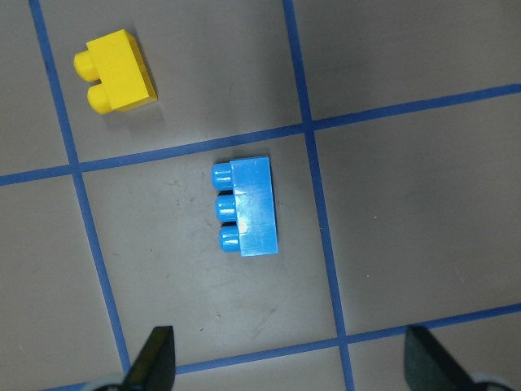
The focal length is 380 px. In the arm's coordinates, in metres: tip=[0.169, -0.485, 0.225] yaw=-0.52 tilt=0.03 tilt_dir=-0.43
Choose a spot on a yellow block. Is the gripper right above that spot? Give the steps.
Yellow block: at (111, 60)
Going straight down, the gripper lands at: (269, 232)
Offset right in the picture ≈ -0.139 m
Offset up in the picture ≈ 0.162 m
Picture right, in the arm's axes = (cos(yaw), sin(yaw)) = (cos(-0.52), sin(-0.52)) = (0.868, -0.497)
Picture up, in the arm's axes = (-sin(yaw), cos(yaw)) = (0.497, 0.868)
Move = offset right × picture right + offset up × picture up = -0.139 × (0.868, -0.497) + 0.162 × (0.497, 0.868) = (-0.040, 0.210) m
Goal = tip + move = (0.169, -0.485) + (-0.040, 0.210) = (0.129, -0.275) m
Distance to move = √((-0.040)² + 0.210²) = 0.214 m
Lined up (within 0.02 m)? 0.214 ≥ 0.02, so no
